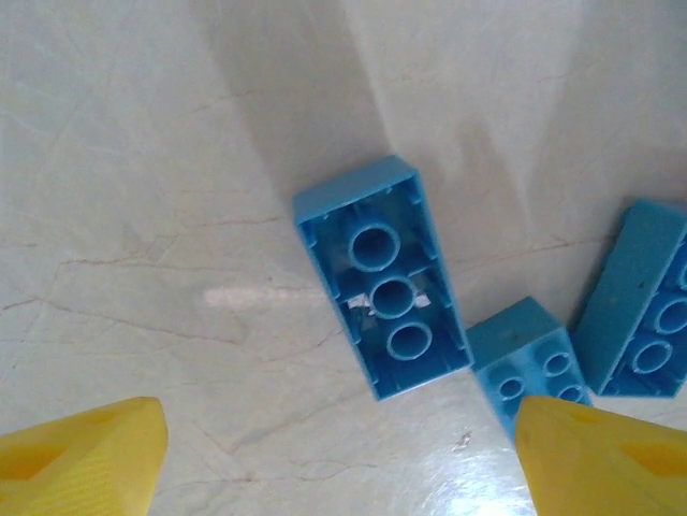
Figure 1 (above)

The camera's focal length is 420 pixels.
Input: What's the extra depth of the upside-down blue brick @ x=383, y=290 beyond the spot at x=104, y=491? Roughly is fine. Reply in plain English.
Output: Something like 0.05 m.
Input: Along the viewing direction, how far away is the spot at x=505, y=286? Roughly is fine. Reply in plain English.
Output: The camera is 0.14 m from the spot at x=505, y=286.
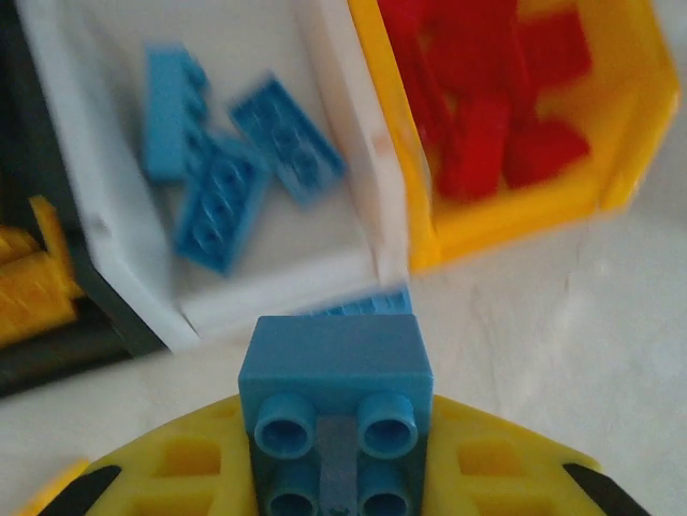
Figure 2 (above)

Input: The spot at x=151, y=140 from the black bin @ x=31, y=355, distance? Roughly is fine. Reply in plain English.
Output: About 0.11 m.
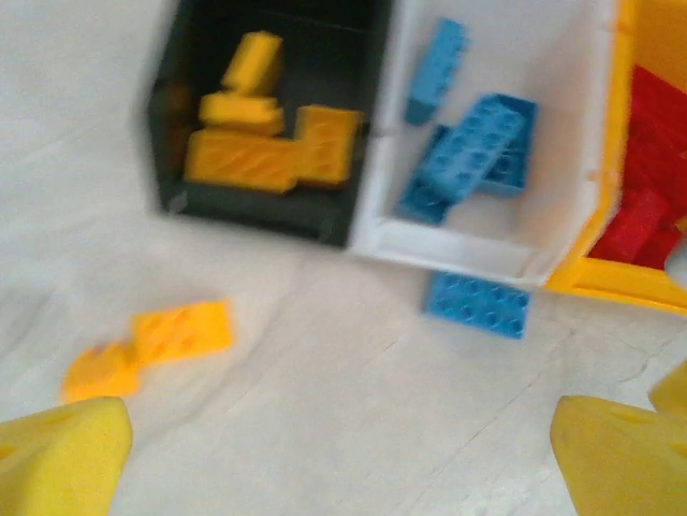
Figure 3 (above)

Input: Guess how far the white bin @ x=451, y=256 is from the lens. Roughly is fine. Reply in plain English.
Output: Depth: 0.25 m.
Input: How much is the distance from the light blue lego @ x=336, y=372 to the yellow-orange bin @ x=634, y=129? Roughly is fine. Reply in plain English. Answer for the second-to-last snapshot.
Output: My estimate is 0.20 m.
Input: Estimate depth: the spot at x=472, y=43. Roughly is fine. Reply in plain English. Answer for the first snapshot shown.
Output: Approximately 0.11 m.
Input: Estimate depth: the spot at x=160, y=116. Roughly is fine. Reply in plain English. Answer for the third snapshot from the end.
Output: Somewhere near 0.11 m.
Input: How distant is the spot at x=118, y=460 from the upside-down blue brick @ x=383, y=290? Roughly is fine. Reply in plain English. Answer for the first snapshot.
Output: Roughly 0.07 m.
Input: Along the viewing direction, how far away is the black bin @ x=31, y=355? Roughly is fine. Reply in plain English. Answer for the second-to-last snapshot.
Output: 0.19 m.
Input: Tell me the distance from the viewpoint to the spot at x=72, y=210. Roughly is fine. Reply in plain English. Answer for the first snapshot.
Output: 0.11 m or so.
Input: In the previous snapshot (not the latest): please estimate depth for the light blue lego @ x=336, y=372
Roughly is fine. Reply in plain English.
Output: I'd say 0.07 m.
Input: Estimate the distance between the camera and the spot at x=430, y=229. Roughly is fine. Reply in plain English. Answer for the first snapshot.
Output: 0.11 m from the camera.
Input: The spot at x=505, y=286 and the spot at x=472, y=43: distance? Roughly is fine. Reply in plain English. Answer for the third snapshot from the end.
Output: Roughly 0.08 m in a straight line.
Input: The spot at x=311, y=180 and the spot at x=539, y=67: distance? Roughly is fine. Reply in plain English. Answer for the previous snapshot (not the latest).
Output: The distance is about 0.13 m.
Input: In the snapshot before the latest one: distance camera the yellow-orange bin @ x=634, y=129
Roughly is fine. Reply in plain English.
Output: It's 0.19 m away.
